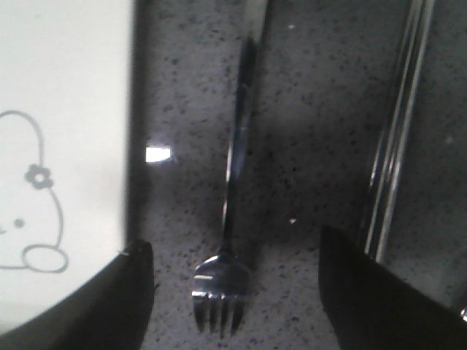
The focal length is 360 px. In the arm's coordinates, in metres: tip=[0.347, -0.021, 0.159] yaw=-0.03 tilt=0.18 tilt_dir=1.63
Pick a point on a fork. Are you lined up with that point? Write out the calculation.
Fork: at (221, 280)
Going straight down, the gripper lands at: (240, 222)
Offset right in the image: about -0.009 m
Offset up in the image: about -0.024 m
Image right, in the arm's axes = (cos(yaw), sin(yaw)) = (cos(-0.03), sin(-0.03)) = (1.000, -0.030)
Image up, in the arm's axes = (-sin(yaw), cos(yaw)) = (0.030, 1.000)
Move = offset right * image right + offset up * image up = -0.009 * (1.000, -0.030) + (-0.024) * (0.030, 1.000) = (-0.010, -0.024) m
Target = tip + move = (0.347, -0.021) + (-0.010, -0.024) = (0.337, -0.045) m
Length of the move = sqrt((-0.010)^2 + (-0.024)^2) = 0.026 m
Lined up (within 0.02 m)? 0.026 >= 0.02, so no
